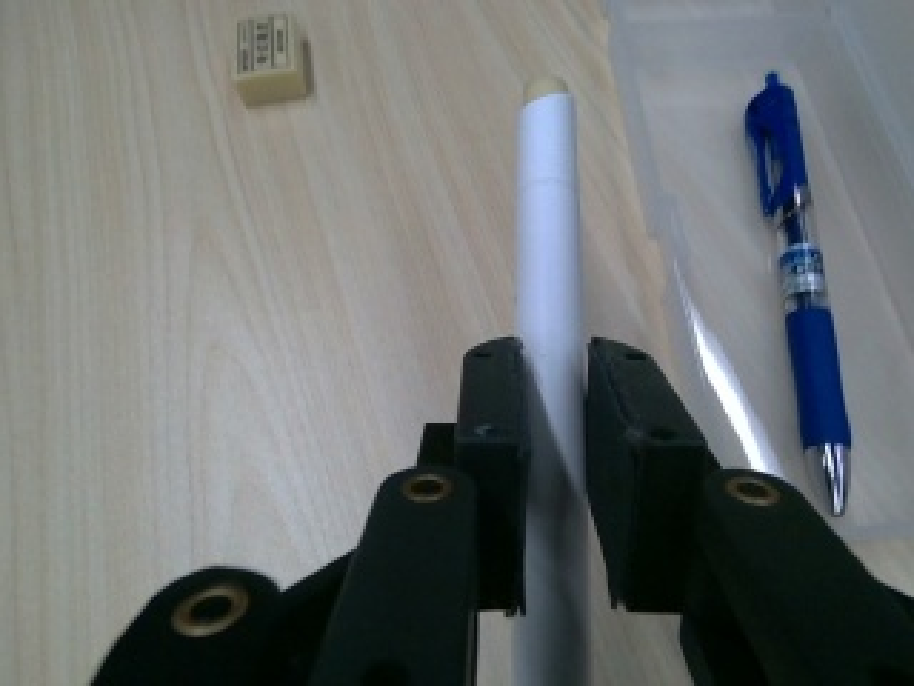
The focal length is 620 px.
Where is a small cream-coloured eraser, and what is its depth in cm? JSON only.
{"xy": [269, 50], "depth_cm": 21.5}
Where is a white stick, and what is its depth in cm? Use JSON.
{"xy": [552, 627], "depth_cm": 8.2}
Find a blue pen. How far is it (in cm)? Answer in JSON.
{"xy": [769, 121], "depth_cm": 19.9}
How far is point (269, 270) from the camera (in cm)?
18.9
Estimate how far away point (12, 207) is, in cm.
20.1
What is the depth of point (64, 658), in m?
0.14
